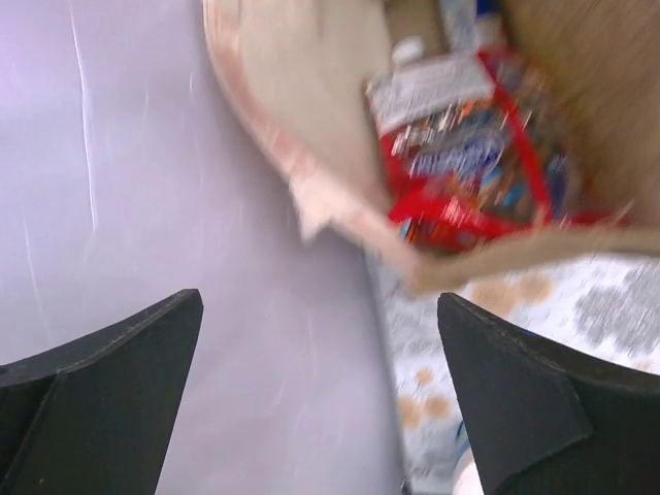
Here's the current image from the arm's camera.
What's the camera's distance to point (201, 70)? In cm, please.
26.3 centimeters
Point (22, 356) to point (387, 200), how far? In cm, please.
28.0 centimeters
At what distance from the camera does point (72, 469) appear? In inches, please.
2.9 inches
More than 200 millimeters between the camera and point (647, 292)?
yes
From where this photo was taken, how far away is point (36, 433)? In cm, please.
6.5 centimeters
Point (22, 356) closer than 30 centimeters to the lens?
yes
